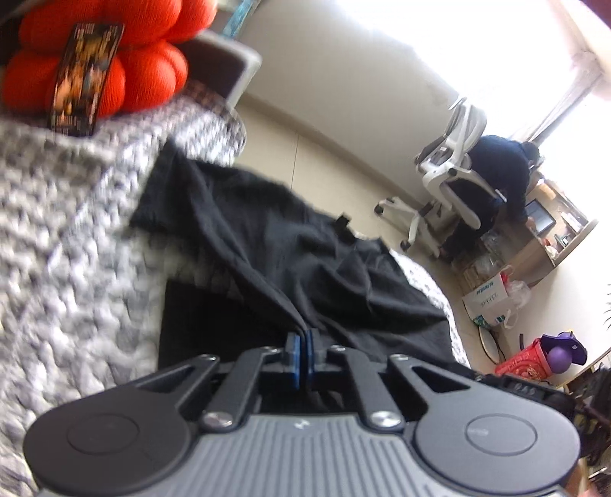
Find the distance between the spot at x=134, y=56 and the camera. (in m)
Roughly 0.30 m from the viewpoint.

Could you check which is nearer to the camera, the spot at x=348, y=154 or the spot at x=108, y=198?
That would be the spot at x=108, y=198.

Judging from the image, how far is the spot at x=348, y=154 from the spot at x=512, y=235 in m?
It's about 1.50 m.

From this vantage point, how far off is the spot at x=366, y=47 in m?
It's about 1.54 m away.

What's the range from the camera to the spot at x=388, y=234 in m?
Roughly 1.68 m.

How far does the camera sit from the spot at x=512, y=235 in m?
Somewhere near 1.83 m.

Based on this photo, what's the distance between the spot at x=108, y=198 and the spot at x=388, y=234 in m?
About 1.62 m.

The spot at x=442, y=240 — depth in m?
Maybe 2.10 m.

